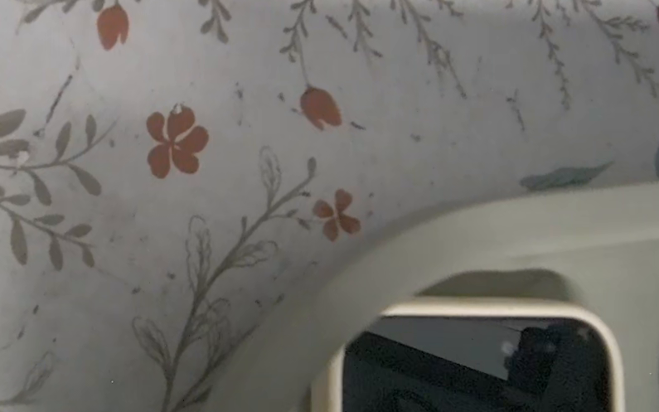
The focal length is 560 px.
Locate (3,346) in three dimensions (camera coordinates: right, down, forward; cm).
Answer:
(-7.4, 3.1, 11.5)

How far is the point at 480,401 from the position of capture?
149mm

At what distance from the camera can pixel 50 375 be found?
119mm

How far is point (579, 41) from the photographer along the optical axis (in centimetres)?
18.5

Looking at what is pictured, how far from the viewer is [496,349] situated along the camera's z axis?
5.94 inches

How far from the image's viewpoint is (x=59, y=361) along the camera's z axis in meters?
0.120

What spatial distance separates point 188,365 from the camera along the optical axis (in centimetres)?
13.3

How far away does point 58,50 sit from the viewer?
0.122 metres

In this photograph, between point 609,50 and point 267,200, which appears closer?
point 267,200

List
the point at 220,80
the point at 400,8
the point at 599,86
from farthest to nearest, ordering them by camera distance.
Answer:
the point at 599,86 → the point at 400,8 → the point at 220,80

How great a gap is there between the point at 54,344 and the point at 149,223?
3.5 centimetres

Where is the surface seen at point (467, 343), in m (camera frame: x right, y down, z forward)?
(0.029, 0.030, 0.148)

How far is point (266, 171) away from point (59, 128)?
0.053m

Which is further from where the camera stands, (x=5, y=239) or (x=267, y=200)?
(x=267, y=200)

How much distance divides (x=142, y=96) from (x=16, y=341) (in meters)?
0.063

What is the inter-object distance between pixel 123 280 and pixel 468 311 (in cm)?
8.1

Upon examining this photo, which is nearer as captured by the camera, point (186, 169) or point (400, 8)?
point (186, 169)

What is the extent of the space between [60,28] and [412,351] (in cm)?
11.0

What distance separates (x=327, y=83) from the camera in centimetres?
15.2

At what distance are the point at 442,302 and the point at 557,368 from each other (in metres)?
0.033

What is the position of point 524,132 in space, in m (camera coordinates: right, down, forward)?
(0.049, -0.019, 0.176)

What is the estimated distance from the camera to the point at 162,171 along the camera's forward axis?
0.435 ft

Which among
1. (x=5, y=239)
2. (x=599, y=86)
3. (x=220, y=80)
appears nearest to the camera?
(x=5, y=239)
